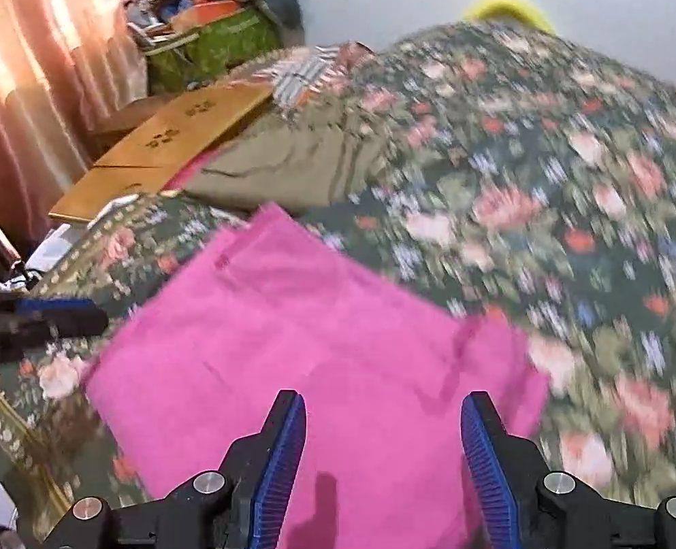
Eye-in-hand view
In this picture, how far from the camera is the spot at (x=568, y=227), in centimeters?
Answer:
The camera is 32.9 cm from the spot at (x=568, y=227).
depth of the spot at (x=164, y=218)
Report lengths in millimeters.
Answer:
Depth: 447 mm.
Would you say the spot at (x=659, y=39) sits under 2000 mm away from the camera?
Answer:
Yes.
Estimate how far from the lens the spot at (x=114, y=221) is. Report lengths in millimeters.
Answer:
The depth is 460 mm.
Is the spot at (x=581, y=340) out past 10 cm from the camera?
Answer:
Yes.
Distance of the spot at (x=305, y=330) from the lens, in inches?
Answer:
8.1 in from the camera.
